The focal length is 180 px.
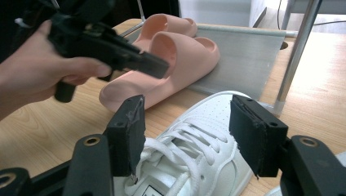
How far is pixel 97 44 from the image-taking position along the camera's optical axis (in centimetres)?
18.3

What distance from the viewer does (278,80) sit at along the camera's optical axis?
30.7cm

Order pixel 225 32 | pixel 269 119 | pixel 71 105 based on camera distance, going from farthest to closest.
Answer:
pixel 225 32 → pixel 71 105 → pixel 269 119

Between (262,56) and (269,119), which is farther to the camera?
(262,56)

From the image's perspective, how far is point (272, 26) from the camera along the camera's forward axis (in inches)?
71.69

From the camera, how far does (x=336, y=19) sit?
1702 mm

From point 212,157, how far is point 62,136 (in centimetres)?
26.1

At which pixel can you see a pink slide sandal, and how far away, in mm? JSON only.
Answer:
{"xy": [179, 61], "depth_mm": 287}

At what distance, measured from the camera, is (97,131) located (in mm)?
283

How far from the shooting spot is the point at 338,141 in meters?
0.212

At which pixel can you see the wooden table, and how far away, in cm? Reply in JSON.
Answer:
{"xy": [49, 126], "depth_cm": 31.1}

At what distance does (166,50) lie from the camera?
0.306m

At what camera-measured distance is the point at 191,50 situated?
0.301 meters

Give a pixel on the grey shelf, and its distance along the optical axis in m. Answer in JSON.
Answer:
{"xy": [245, 52], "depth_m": 0.383}

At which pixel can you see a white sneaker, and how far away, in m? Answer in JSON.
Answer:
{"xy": [191, 163], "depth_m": 0.122}

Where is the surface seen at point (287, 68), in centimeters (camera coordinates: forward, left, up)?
(20.7, -13.5, 3.5)

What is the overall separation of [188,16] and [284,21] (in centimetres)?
87.9

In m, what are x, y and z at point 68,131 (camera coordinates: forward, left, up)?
(0.294, 0.174, -0.057)

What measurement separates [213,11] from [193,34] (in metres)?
1.426

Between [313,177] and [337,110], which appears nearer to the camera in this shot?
[313,177]

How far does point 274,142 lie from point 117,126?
0.206 ft
